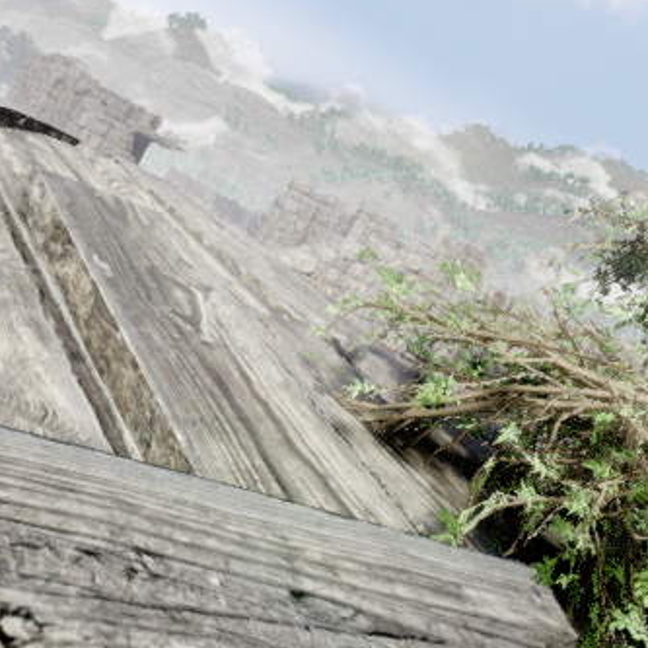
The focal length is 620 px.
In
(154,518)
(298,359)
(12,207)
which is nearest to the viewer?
(154,518)

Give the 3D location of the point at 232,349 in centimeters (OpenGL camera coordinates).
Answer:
(-27, -6, -200)

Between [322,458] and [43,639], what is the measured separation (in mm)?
904

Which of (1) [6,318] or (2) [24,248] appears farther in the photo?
(2) [24,248]

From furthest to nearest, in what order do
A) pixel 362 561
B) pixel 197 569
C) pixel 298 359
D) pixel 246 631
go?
pixel 298 359, pixel 362 561, pixel 197 569, pixel 246 631

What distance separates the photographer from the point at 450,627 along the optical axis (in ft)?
3.88

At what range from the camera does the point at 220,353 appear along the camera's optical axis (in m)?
1.93

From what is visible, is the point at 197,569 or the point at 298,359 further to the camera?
the point at 298,359

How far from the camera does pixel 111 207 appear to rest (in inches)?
107

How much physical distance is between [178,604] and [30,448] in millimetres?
388

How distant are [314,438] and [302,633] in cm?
75

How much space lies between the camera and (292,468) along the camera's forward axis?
1535 mm

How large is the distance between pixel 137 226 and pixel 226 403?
128cm

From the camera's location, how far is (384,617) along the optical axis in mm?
1125

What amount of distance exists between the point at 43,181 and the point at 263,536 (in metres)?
1.92

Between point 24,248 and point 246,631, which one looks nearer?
point 246,631

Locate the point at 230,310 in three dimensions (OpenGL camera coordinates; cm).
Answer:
(-32, 6, -232)

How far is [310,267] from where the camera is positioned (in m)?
16.8

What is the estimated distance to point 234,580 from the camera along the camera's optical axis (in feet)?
3.42

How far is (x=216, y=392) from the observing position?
169 centimetres

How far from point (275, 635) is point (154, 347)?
3.10 feet

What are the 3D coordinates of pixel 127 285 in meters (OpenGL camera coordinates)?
(-0.59, 0.14, -2.05)

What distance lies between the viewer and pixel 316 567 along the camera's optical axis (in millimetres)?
1176
